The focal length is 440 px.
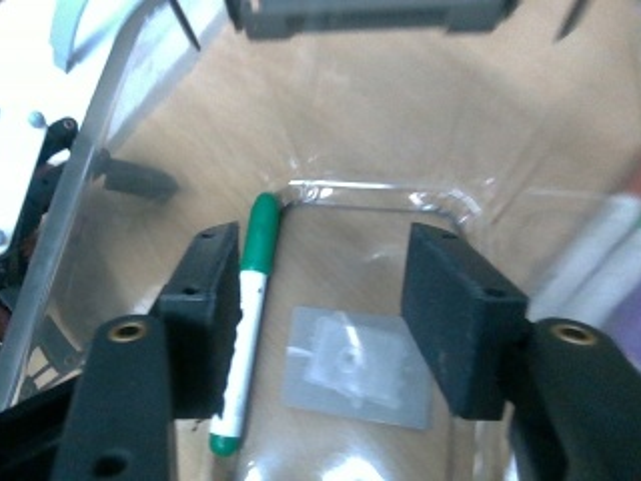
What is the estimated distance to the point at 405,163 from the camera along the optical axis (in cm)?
25.6

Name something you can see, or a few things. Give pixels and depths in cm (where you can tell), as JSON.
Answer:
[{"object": "pale label", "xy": [357, 367], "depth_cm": 22.2}, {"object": "green-capped marker", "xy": [249, 319]}]

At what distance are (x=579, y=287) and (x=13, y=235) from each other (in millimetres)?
237

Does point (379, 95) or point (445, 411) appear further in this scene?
point (379, 95)

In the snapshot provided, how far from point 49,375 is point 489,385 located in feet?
0.377

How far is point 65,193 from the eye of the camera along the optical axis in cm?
12.3

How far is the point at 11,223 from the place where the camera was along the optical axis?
0.147 metres

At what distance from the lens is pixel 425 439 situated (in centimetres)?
20.8

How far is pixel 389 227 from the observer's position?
0.245 metres

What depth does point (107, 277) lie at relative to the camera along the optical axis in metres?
0.261

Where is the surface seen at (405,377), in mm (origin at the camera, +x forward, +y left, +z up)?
(218, -41, -67)

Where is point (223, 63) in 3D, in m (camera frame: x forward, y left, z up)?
(0.303, 0.069, 0.126)

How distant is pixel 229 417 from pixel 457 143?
0.632ft

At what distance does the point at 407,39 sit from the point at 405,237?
136 millimetres

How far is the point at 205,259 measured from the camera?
0.084 m

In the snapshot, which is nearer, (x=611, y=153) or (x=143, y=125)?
(x=611, y=153)

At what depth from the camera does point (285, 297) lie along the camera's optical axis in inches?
9.42

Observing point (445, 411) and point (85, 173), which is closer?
point (85, 173)
